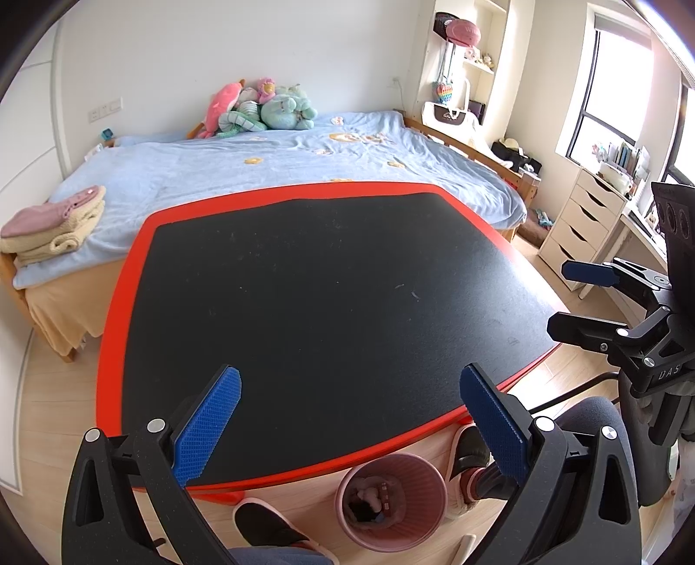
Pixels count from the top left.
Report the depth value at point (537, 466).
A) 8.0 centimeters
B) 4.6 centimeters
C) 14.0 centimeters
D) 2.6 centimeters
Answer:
B
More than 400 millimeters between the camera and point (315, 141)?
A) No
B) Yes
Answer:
B
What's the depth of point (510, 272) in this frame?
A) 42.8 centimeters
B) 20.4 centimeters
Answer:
A
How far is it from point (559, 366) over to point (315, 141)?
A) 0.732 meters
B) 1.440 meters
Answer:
B
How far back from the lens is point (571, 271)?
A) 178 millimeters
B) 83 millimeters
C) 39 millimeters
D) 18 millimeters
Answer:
A
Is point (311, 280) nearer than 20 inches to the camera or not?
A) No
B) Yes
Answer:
B
